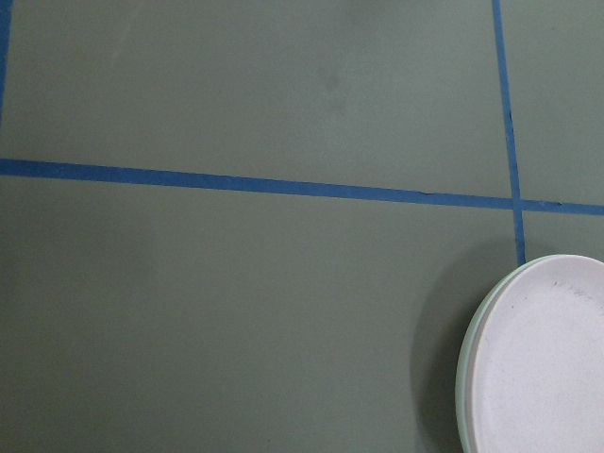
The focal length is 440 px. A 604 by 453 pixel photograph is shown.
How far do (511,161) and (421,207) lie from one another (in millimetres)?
110

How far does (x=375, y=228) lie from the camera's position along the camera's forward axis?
339 millimetres

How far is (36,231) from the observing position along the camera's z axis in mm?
262

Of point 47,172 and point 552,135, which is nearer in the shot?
point 47,172

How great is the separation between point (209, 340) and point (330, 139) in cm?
17.1

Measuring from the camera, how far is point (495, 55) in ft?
1.339

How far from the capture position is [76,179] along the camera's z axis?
0.898 feet

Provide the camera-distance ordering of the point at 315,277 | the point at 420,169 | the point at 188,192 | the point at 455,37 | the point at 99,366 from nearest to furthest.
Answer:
the point at 99,366
the point at 188,192
the point at 315,277
the point at 420,169
the point at 455,37

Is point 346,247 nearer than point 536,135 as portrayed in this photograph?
Yes

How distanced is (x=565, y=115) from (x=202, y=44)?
35.0cm

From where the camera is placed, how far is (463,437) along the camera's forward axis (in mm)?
311

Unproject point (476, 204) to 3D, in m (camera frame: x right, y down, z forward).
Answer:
(0.148, -0.021, 0.375)

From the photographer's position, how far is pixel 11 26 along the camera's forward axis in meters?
0.272

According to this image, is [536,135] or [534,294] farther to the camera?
[536,135]

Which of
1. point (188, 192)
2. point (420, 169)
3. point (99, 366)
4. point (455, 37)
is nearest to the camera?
point (99, 366)

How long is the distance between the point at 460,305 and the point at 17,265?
1.026 feet

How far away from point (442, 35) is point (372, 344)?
0.275m

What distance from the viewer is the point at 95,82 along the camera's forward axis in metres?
0.284

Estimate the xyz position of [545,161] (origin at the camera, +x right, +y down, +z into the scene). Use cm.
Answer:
(22.8, -6.3, 41.1)

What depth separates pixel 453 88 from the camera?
0.385 m

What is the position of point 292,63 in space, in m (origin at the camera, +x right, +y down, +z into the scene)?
(-0.008, -0.126, 0.334)

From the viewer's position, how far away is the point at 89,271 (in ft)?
0.884

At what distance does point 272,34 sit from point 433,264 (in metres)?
0.218
